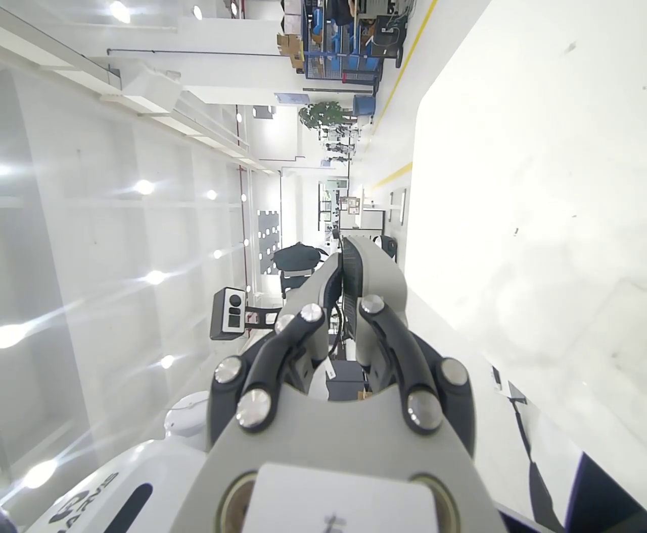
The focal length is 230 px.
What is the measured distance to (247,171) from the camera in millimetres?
7708

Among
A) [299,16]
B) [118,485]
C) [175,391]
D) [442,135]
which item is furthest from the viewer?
[175,391]

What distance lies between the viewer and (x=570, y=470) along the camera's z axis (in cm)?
52.1

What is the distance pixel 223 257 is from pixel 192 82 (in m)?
4.094

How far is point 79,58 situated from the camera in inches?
128.73

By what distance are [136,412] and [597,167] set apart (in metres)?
6.290

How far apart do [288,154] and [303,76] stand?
3070 mm

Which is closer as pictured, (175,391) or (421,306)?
(421,306)

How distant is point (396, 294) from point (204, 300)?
6729 millimetres

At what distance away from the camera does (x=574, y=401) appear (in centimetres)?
22.9

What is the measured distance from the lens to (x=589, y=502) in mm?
473

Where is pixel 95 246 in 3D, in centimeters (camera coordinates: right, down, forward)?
(-412.2, -5.3, 374.7)

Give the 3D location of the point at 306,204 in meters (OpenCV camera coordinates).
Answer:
(-1.230, -1.485, 7.521)

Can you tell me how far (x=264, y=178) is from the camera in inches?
300.27

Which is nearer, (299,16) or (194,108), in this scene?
(299,16)

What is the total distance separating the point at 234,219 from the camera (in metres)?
7.117

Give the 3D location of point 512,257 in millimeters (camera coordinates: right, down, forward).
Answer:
(236, 11, 314)

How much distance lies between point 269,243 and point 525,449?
7617 mm

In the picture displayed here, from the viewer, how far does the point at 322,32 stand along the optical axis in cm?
387.7

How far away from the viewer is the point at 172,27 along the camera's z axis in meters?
4.128

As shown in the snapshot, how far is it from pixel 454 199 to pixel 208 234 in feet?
22.227

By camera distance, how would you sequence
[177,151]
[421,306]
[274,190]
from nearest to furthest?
[421,306] → [177,151] → [274,190]

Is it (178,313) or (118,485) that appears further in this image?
(178,313)
